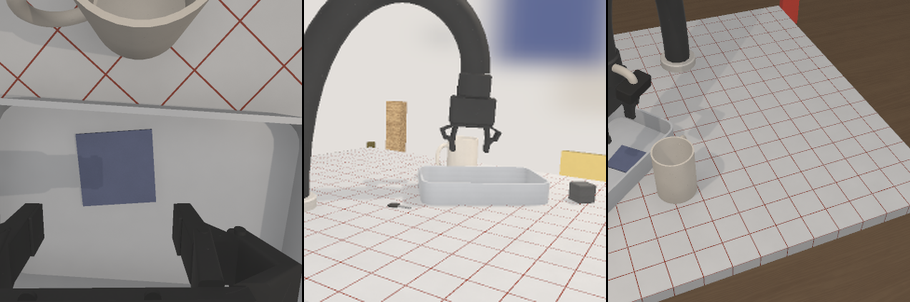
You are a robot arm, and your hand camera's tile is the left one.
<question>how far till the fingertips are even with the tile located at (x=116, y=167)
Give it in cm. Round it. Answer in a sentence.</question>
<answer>The remaining forward travel before the fingers are even with the tile located at (x=116, y=167) is 8 centimetres.</answer>
